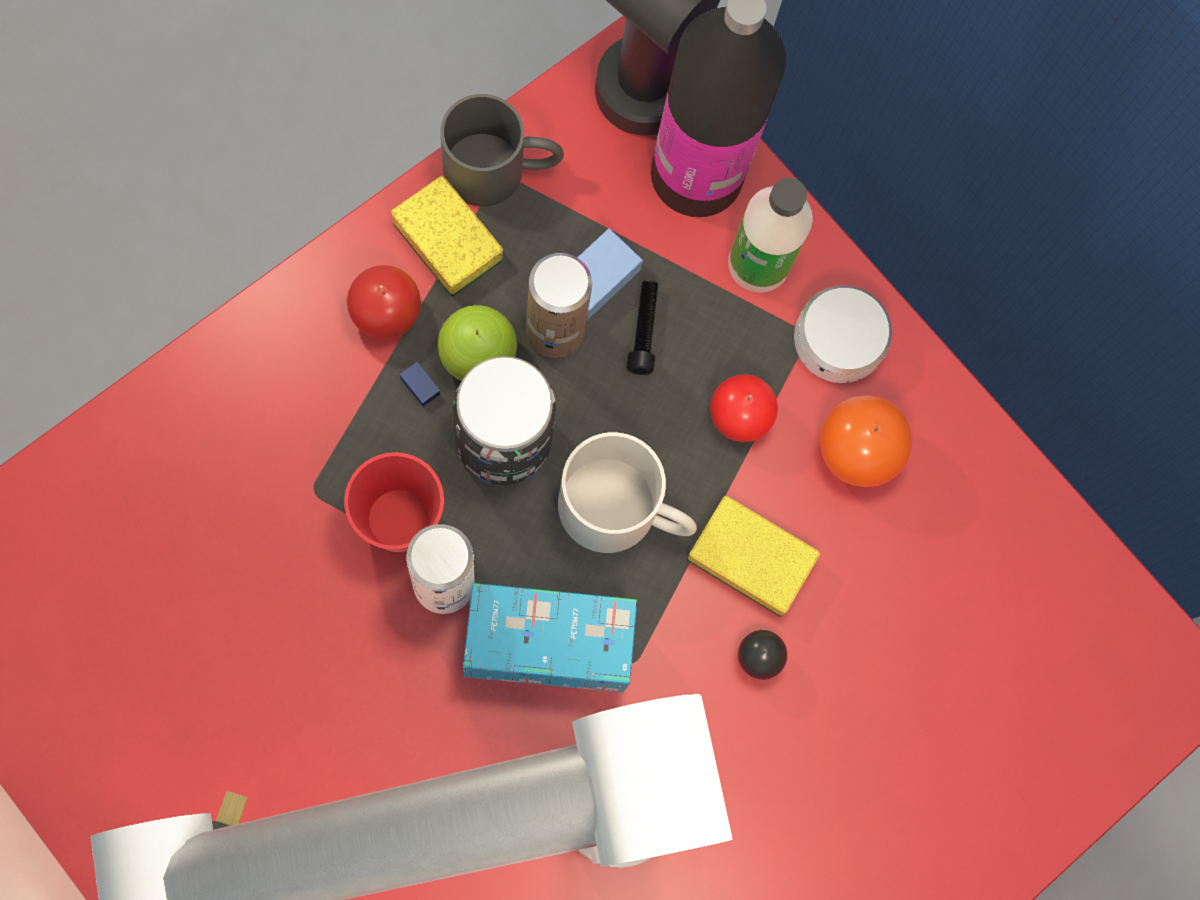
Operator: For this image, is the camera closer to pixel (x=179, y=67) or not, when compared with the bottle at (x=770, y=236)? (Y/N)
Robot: N
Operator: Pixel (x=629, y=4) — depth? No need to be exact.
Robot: The distance from the camera to pixel (x=629, y=4) is 1.4 meters.
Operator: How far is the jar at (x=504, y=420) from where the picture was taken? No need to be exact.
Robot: The camera sees the jar at (x=504, y=420) at a depth of 1.4 meters.
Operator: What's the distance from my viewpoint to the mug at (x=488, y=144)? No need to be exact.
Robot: The camera's distance to the mug at (x=488, y=144) comes out to 1.6 meters.
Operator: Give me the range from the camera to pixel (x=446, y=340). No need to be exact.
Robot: Seen from the camera, pixel (x=446, y=340) lies at a depth of 1.5 meters.
